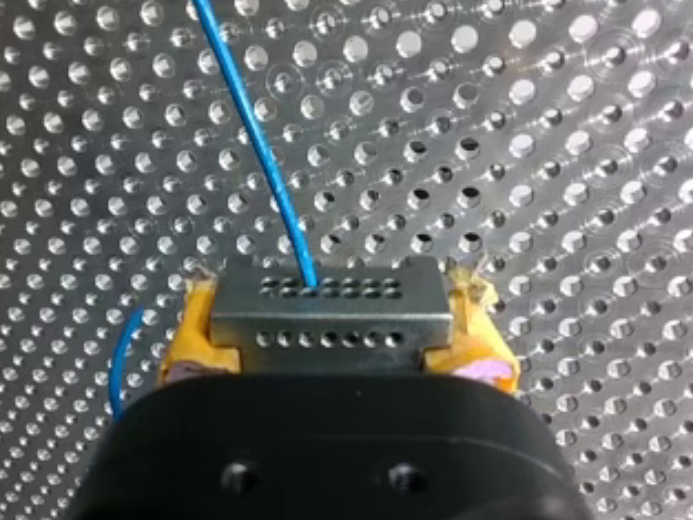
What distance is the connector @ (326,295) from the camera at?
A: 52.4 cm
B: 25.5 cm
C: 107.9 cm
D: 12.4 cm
D
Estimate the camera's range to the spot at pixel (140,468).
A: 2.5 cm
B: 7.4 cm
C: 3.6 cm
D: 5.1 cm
B
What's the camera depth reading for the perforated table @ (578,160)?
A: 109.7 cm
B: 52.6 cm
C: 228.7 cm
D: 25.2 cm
D
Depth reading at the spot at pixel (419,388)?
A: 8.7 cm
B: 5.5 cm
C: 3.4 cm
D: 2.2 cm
A
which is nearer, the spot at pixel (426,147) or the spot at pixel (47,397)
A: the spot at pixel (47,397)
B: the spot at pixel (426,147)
B
